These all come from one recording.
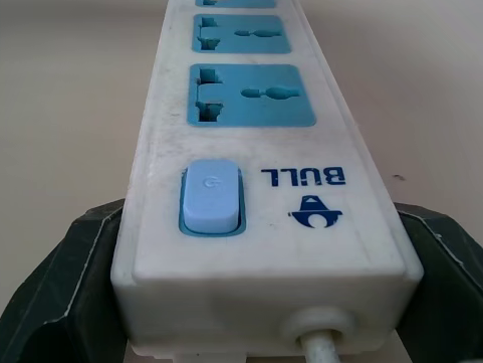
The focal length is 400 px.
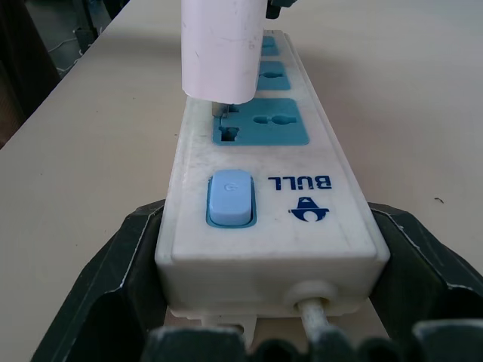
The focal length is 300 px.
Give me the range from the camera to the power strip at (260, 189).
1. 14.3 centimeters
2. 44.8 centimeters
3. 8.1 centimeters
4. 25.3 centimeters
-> 3
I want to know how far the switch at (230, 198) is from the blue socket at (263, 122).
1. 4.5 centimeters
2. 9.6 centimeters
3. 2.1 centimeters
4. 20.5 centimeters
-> 1
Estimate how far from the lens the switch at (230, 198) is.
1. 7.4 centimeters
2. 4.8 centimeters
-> 1
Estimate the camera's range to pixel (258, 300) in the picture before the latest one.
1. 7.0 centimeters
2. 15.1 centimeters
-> 1
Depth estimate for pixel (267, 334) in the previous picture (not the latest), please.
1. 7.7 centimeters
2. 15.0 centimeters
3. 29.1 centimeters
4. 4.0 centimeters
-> 1
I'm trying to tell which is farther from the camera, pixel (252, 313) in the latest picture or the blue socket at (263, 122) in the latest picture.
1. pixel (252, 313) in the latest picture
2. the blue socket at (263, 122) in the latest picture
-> 2
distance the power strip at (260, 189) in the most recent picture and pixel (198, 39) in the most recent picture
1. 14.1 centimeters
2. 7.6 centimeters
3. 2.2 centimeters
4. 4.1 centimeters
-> 4
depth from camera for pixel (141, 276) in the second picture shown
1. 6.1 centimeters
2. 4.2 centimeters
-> 1
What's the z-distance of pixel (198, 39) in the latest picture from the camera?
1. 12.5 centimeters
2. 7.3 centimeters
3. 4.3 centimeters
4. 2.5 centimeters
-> 2
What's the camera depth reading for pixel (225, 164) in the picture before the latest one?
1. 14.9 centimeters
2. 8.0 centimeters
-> 2
